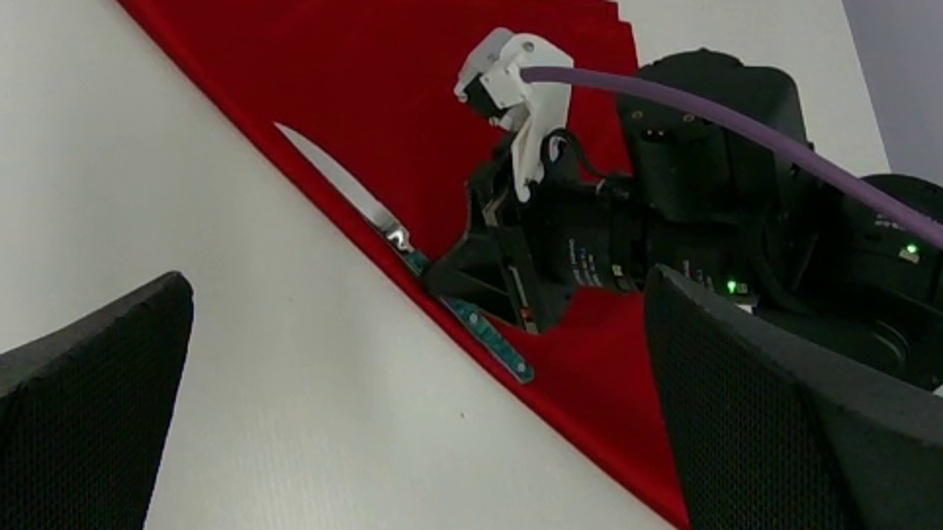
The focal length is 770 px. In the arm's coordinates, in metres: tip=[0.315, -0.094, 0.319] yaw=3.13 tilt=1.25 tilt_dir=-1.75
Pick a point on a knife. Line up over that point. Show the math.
Knife: pixel (378, 216)
Spot straight below the gripper: (152, 379)
Gap right in the picture ≈ 0.130 m
Gap up in the picture ≈ 0.107 m
Picture right, in the arm's axes = (cos(yaw), sin(yaw)) = (cos(3.13), sin(3.13)) = (-1.000, 0.012)
Picture up, in the arm's axes = (-sin(yaw), cos(yaw)) = (-0.012, -1.000)
Move = gap right · picture right + gap up · picture up = 0.130 · (-1.000, 0.012) + 0.107 · (-0.012, -1.000) = (-0.131, -0.105) m
New position = tip + move = (0.315, -0.094) + (-0.131, -0.105) = (0.184, -0.199) m
Length of the move = √((-0.131)² + (-0.105)²) = 0.168 m
Lined up before the move (within 0.02 m)? 0.168 ≥ 0.02, so no
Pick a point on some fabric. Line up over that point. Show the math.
Fabric: pixel (343, 53)
Spot straight below the gripper: (152, 379)
Gap right in the picture ≈ 0.101 m
Gap up in the picture ≈ 0.215 m
Picture right, in the arm's axes = (cos(yaw), sin(yaw)) = (cos(3.13), sin(3.13)) = (-1.000, 0.012)
Picture up, in the arm's axes = (-sin(yaw), cos(yaw)) = (-0.012, -1.000)
Move = gap right · picture right + gap up · picture up = 0.101 · (-1.000, 0.012) + 0.215 · (-0.012, -1.000) = (-0.104, -0.214) m
New position = tip + move = (0.315, -0.094) + (-0.104, -0.214) = (0.211, -0.308) m
Length of the move = √((-0.104)² + (-0.214)²) = 0.238 m
Lined up before the move (within 0.02 m)? 0.238 ≥ 0.02, so no
